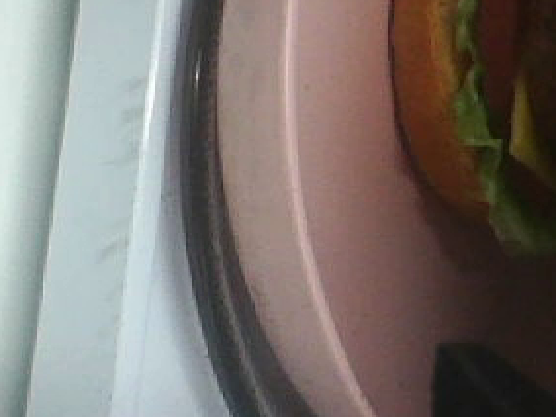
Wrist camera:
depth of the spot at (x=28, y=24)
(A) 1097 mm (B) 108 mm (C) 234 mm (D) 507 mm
(C) 234 mm
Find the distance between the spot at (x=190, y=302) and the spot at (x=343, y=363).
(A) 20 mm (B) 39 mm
(B) 39 mm
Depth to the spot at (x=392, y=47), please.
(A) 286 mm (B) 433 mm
(A) 286 mm
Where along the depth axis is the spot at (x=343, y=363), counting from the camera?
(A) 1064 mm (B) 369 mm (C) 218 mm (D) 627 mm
(C) 218 mm
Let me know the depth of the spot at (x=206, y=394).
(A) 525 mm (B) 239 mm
(B) 239 mm
